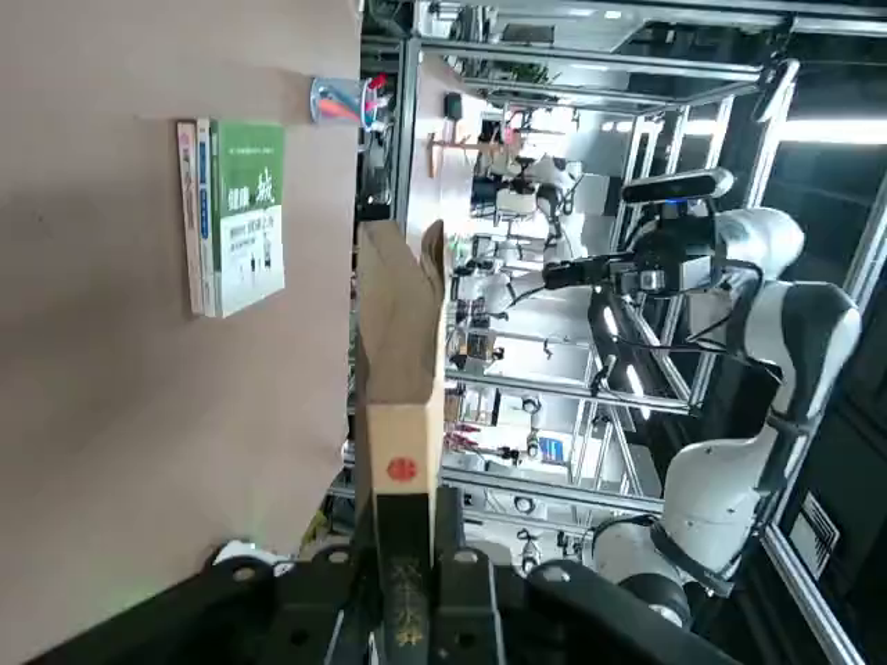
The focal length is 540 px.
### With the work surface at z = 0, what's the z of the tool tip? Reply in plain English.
The tips are 377 millimeters up.

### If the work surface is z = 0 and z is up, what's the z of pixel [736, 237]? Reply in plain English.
It's 632 millimeters up.

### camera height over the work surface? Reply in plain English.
It's 394 millimeters up.

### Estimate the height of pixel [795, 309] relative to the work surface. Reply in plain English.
It's 700 millimeters up.

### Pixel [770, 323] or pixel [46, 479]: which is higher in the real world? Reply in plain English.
Pixel [770, 323] is higher.

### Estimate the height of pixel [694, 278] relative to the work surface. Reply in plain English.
Its height is 579 millimeters.

